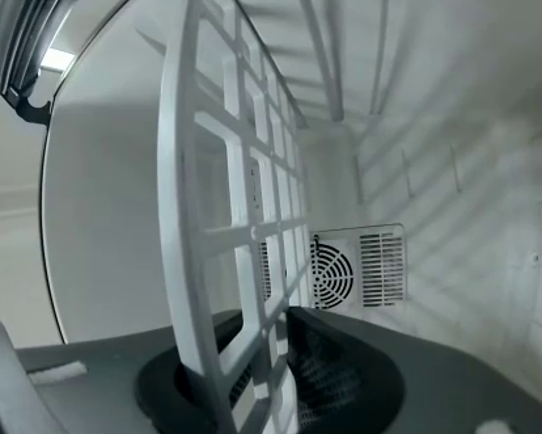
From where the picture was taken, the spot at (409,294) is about 8 in away.
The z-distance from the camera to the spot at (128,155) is 6 in.
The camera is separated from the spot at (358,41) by 4 in.
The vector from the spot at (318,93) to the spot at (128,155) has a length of 7 in.
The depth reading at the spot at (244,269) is 3 in.
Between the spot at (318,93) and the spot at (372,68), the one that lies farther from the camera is the spot at (318,93).
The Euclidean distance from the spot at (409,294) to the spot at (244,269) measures 9 in.
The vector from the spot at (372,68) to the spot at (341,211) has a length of 6 in.
